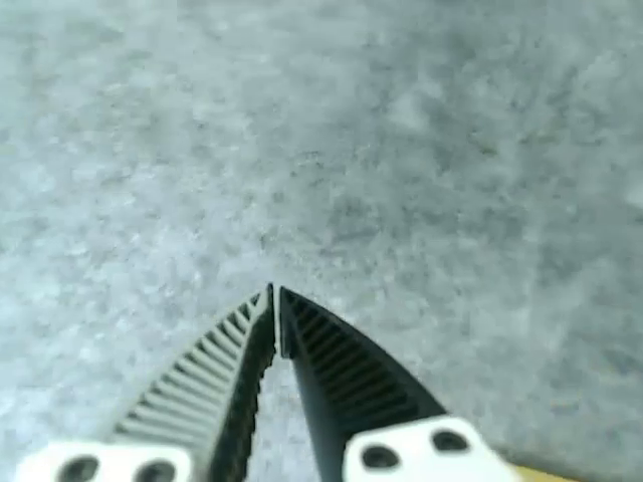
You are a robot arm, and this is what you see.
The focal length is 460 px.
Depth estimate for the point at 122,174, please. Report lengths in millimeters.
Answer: It's about 129 millimeters away.
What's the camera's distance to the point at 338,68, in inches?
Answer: Its depth is about 4.5 inches.
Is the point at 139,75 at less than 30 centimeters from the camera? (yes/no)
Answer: Yes.
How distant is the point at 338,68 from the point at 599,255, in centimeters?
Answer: Somewhere around 8.8 centimeters.
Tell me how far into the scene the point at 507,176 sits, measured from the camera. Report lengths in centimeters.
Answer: Around 12.2 centimeters.
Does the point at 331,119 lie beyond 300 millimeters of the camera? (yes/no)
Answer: No.
